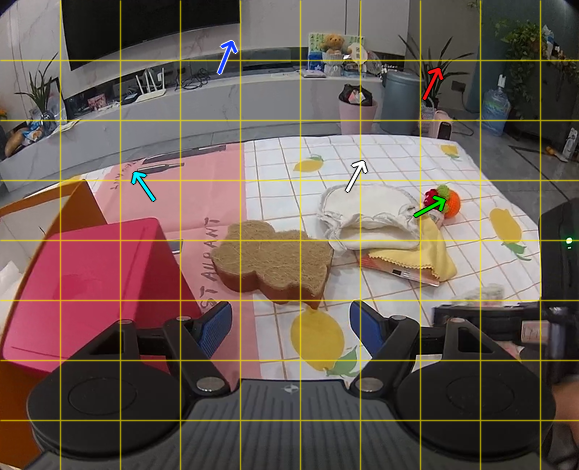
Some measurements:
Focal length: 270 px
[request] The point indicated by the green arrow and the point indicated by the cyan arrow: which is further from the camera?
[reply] The point indicated by the cyan arrow
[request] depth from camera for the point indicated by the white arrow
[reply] 449 mm
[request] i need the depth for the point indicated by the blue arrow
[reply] 1348 mm
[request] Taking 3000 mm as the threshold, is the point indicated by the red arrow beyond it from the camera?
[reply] No
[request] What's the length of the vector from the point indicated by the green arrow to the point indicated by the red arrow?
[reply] 1815 mm
